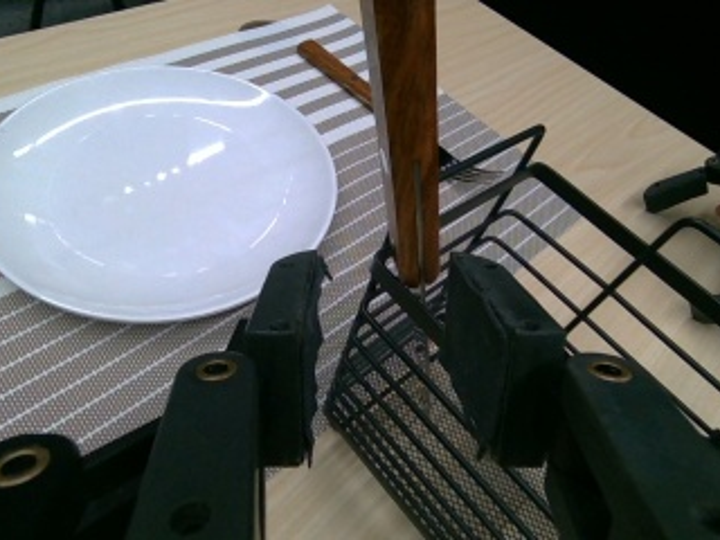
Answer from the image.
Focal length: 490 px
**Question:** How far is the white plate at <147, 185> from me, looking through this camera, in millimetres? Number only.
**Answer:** 289

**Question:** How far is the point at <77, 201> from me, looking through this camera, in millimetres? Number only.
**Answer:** 272

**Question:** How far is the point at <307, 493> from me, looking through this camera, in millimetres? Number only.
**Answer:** 215

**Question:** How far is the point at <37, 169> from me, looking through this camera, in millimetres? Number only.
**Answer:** 276

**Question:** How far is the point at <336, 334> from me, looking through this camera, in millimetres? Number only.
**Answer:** 262

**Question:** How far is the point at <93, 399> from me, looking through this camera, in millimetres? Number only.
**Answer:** 218

